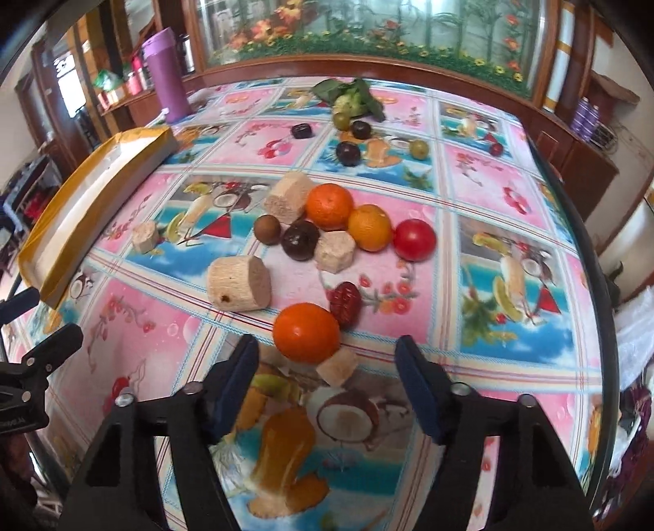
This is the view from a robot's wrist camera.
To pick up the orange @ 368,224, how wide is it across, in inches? About 1.1 in.
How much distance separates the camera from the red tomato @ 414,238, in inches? About 6.3 in.
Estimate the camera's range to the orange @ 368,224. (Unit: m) About 0.163 m.
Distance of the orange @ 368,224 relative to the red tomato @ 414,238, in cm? About 3.2 cm.
